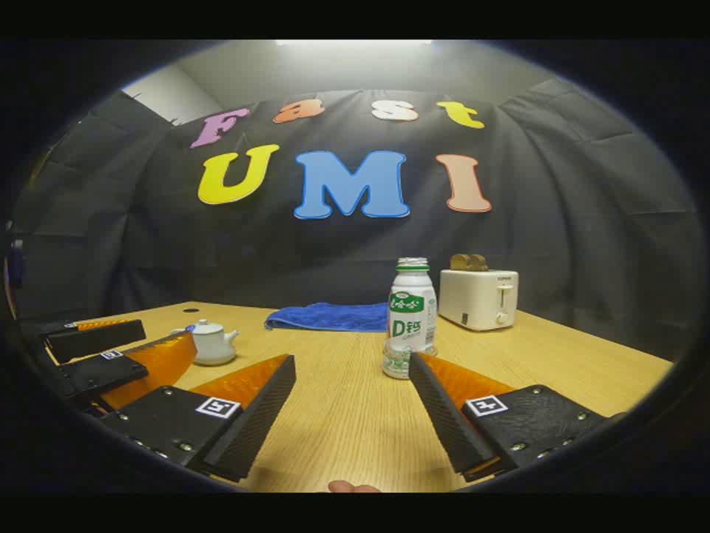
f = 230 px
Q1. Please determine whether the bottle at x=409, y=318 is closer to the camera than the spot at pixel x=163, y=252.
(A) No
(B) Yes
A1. B

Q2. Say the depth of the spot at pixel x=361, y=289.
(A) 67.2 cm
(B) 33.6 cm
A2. A

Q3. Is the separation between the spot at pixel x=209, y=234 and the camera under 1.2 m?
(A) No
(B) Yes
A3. B

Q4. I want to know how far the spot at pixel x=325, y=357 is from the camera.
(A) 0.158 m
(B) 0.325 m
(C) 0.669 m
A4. B

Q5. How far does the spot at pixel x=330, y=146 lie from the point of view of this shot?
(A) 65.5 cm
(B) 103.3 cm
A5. A

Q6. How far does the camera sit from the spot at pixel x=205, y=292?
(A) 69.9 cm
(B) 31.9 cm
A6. A

